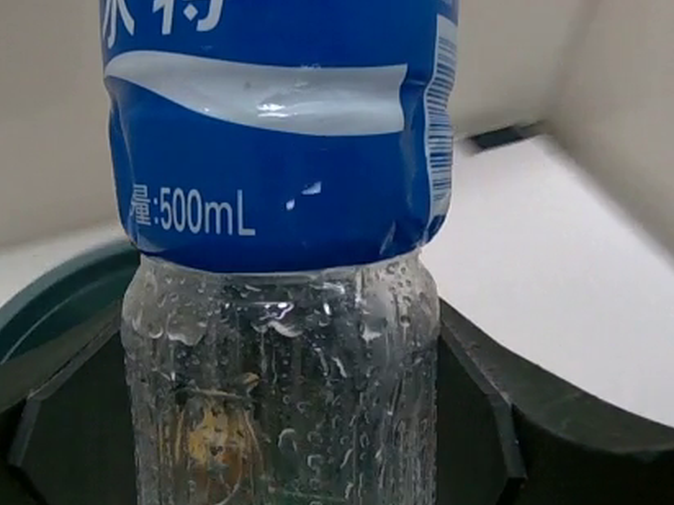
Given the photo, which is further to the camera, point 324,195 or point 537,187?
point 537,187

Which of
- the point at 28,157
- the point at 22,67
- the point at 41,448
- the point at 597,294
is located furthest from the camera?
the point at 597,294

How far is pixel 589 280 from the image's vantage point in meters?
0.718

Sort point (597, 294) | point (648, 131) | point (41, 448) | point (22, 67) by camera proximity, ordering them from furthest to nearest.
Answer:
1. point (648, 131)
2. point (597, 294)
3. point (22, 67)
4. point (41, 448)

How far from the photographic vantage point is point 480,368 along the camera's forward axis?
0.099 metres

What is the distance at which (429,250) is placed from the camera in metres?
0.708

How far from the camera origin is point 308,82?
0.296 feet

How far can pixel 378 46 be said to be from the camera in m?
0.092

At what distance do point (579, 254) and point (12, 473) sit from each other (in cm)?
73.9

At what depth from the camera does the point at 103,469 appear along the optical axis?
0.110 meters

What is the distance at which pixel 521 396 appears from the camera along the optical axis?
3.46 inches

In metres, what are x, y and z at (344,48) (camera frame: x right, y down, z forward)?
(0.001, -0.029, 0.090)

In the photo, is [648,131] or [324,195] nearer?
[324,195]

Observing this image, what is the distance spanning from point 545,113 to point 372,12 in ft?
3.015

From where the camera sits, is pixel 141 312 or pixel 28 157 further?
pixel 28 157

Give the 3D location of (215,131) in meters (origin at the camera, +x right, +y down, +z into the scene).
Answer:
(-0.017, -0.017, 0.091)

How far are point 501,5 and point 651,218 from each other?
0.324 meters

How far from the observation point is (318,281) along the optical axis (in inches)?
3.82

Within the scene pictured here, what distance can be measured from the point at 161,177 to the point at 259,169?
0.016 meters

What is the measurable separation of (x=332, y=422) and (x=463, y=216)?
2.209 feet

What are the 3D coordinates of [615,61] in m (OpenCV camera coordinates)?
(0.344, -0.237, 0.799)

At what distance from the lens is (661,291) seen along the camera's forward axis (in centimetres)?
72.4

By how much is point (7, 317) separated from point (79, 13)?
12.12 inches
